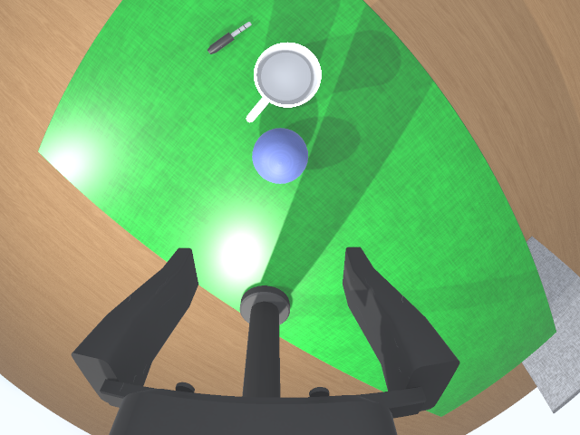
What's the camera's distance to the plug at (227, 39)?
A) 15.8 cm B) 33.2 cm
B)

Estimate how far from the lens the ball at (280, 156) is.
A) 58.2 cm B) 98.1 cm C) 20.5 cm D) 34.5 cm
D)

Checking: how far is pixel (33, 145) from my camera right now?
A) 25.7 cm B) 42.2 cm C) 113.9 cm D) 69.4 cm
C)

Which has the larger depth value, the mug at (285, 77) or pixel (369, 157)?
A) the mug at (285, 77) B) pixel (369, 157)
B)

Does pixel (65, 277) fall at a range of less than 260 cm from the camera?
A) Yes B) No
A)

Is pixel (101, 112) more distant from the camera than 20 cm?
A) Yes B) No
A)

